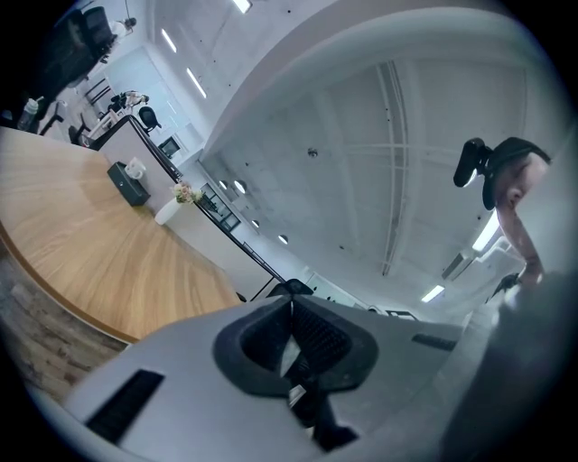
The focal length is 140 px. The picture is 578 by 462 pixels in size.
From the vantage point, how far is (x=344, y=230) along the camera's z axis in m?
3.737

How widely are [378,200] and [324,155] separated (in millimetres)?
1411

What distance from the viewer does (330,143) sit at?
221.8cm

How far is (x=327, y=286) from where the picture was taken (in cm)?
513.4

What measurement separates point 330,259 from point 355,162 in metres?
3.584

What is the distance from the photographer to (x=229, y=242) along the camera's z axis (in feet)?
3.283

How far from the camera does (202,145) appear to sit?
3.493 metres

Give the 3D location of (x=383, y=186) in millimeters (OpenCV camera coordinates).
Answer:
(1694, -762, 2132)

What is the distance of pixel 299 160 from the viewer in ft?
9.748

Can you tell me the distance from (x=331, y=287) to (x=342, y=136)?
5088 millimetres

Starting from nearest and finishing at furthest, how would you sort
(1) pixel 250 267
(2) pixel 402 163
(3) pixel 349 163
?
(1) pixel 250 267 < (2) pixel 402 163 < (3) pixel 349 163

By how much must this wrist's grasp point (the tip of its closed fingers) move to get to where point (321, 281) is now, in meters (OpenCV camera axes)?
(1.253, 2.130, 5.165)

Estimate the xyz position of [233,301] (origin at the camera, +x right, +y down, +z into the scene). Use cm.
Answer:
(-32.5, 42.4, 68.7)

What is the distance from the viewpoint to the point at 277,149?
3084mm

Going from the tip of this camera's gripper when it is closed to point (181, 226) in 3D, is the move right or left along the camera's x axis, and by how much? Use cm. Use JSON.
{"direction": "left", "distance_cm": 71.3}

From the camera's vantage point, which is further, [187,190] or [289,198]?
[289,198]

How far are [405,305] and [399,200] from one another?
3.809 metres

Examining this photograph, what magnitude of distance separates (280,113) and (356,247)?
13.314 ft

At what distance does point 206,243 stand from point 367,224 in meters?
3.256

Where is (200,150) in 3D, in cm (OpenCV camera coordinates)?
(-289.4, -250.4, 352.6)

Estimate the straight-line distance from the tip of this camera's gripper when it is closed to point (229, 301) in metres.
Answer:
0.728

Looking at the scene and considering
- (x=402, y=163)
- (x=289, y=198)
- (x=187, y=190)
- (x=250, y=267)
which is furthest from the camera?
(x=289, y=198)

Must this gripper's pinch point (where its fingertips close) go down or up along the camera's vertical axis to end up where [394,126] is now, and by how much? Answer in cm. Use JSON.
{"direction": "up", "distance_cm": 142.3}

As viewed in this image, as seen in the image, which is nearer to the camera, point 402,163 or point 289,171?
point 402,163

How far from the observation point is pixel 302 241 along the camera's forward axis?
5523 millimetres

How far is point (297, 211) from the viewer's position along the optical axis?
180.10 inches

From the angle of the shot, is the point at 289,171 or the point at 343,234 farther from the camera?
the point at 343,234
